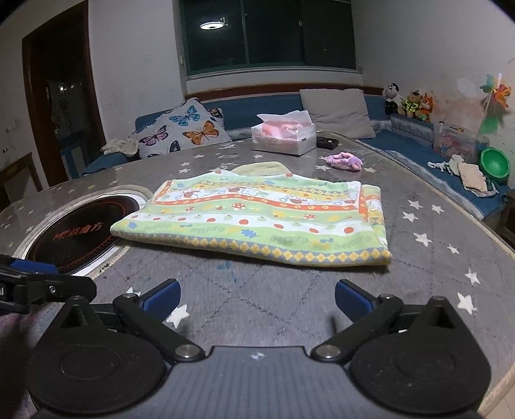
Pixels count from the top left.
which is nearer, the tissue box at column 283, row 138 or the pink scrunchie at column 344, row 160
Answer in a sentence. Answer: Between the tissue box at column 283, row 138 and the pink scrunchie at column 344, row 160, the one that comes first in depth is the pink scrunchie.
